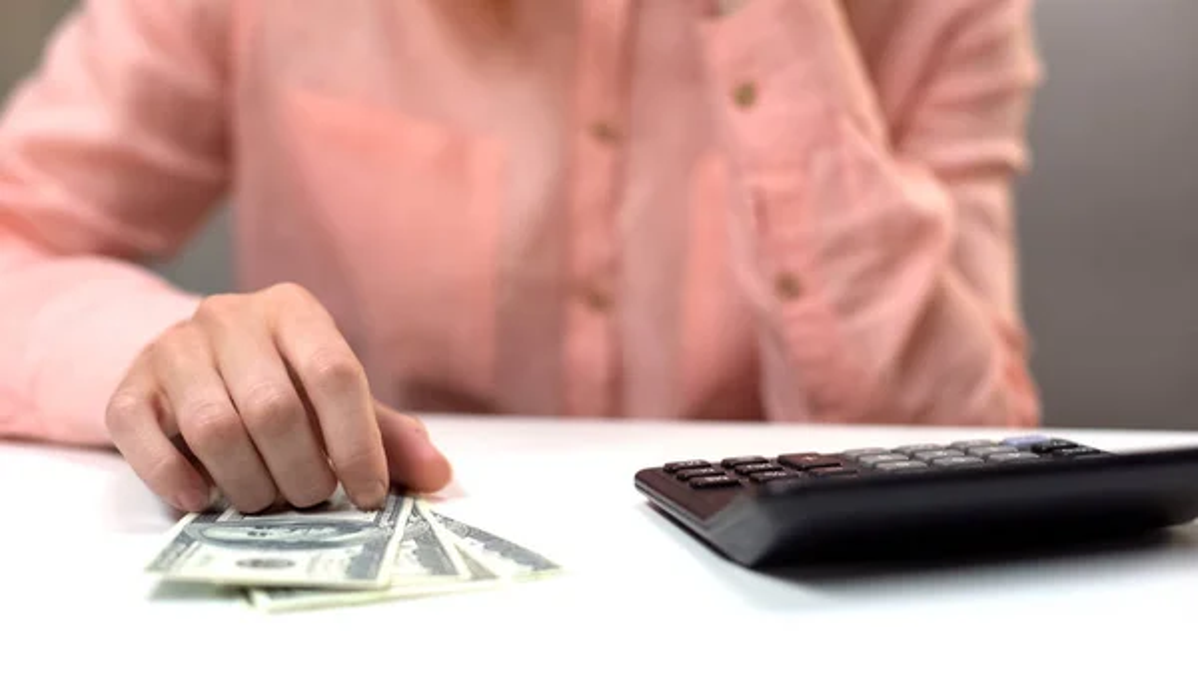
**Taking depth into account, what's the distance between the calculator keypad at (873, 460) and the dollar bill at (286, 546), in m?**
0.17 meters

